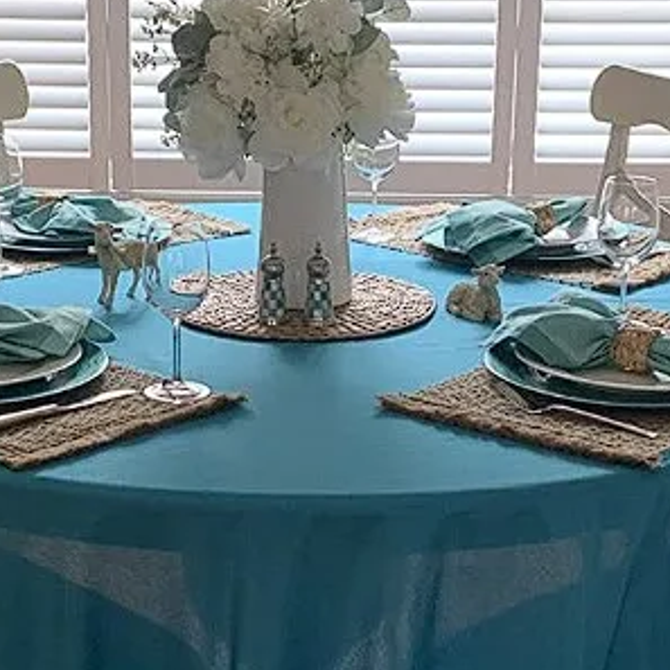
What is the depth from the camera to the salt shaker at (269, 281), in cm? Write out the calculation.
Edge pixels: (270, 246), (271, 324)
Actual size across the line of sight ≈ 10.5 cm
Size in the image = sqrt((271 - 270)^2 + (324 - 246)^2) = 78 px
Focal length ≈ 1650 px
Depth = focal length * actual size / size in the image = 1650 * 10.5 / 78 = 222.1 cm
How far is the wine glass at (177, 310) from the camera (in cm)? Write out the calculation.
Edge pixels: (172, 247), (170, 401)
Actual size across the line of sight ≈ 20.0 cm
Size in the image = sqrt((172 - 170)^2 + (401 - 247)^2) = 154 px
Depth = focal length * actual size / size in the image = 1650 * 20.0 / 154 = 214.3 cm
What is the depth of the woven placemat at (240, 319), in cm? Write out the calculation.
Edge pixels: (193, 308), (435, 314)
Actual size across the line of sight ≈ 32.7 cm
Size in the image = sqrt((435 - 193)^2 + (314 - 308)^2) = 242 px
Depth = focal length * actual size / size in the image = 1650 * 32.7 / 242 = 223.0 cm
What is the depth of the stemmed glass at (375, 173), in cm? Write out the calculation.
Edge pixels: (376, 144), (376, 199)
Actual size across the line of sight ≈ 7.4 cm
Size in the image = 199 - 144 = 55 px
Depth = focal length * actual size / size in the image = 1650 * 7.4 / 55 = 222.0 cm
